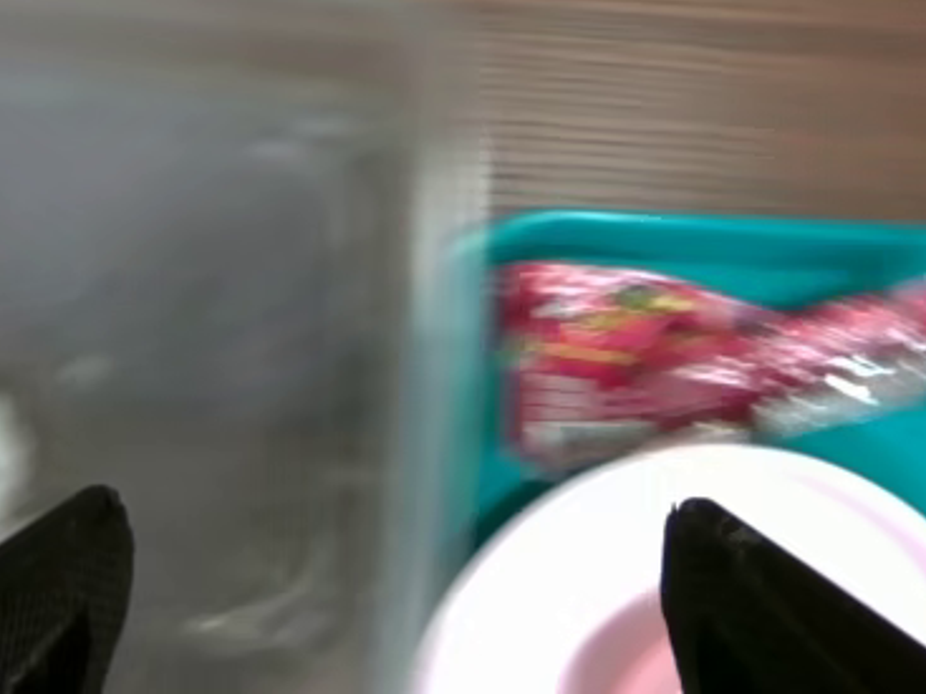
Where does the white-pink plate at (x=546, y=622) sit laterally compared with the fingertips? I need it in cm. Answer in a sentence.
Relative to the jaws, the side-to-side position of the white-pink plate is 4.4 cm to the right.
Distance from the jaw tips to the white-pink plate along the approach axis? I need it in cm. Answer in a sentence.
The along-axis distance from the fingertips to the white-pink plate works out to 9.9 cm.
Wrist camera view: which way, up or down, to aim the gripper at the white-pink plate? Answer in a sentence.
For pointing at the white-pink plate, the required shift in the wrist image is down.
